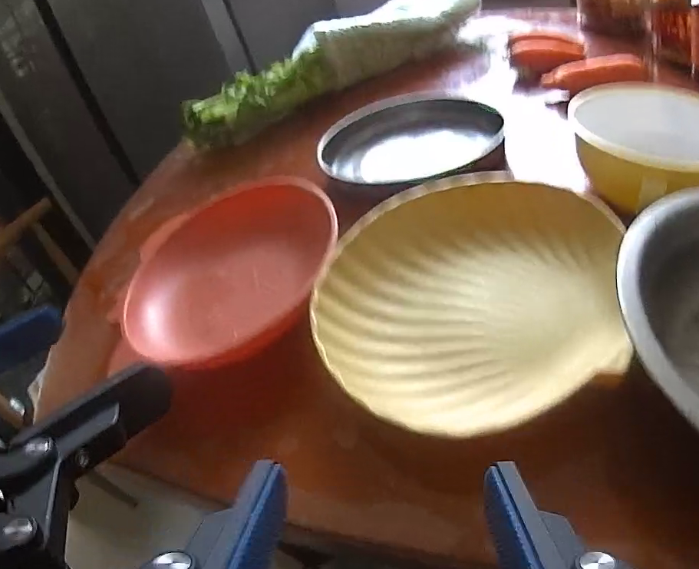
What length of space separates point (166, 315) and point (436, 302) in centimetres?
15.9

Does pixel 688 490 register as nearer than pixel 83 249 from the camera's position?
Yes

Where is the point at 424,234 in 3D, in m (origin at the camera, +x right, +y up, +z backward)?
(0.038, 0.026, -0.239)

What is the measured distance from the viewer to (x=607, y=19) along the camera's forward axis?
19.31 inches

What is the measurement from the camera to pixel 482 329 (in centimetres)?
19.7

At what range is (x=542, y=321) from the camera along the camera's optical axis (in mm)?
191

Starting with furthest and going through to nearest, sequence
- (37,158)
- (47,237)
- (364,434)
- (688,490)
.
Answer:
(37,158) > (47,237) > (364,434) > (688,490)

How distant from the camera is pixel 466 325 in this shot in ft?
0.657

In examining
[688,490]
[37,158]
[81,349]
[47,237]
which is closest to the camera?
[688,490]

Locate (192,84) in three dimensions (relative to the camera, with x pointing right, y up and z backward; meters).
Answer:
(-0.371, 0.474, -1.001)

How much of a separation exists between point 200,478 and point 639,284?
19.4 cm

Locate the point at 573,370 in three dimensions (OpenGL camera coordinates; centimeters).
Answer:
(8.3, -3.1, -16.0)

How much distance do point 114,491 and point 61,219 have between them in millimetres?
1026

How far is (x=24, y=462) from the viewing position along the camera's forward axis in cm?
8.8

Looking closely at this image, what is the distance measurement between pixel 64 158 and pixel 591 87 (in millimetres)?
1528

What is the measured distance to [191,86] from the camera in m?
1.004

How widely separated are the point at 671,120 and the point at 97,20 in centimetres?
120.6

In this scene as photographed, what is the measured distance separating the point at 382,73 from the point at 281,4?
77.8 centimetres

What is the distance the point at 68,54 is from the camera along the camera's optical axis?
1014 mm

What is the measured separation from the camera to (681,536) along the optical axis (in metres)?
0.111

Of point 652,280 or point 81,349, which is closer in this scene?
point 652,280

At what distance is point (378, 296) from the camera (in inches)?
8.63

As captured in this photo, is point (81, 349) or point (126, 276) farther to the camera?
point (126, 276)
